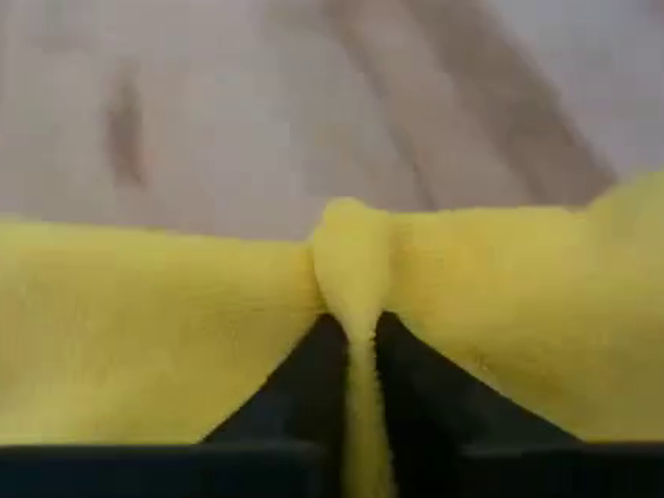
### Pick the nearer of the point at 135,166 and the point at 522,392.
The point at 522,392.

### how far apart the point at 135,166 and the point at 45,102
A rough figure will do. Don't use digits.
Four centimetres.

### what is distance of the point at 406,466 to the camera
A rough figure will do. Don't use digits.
Eight centimetres.

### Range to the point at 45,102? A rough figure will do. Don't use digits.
Fourteen centimetres.

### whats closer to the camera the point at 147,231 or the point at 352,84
The point at 147,231.

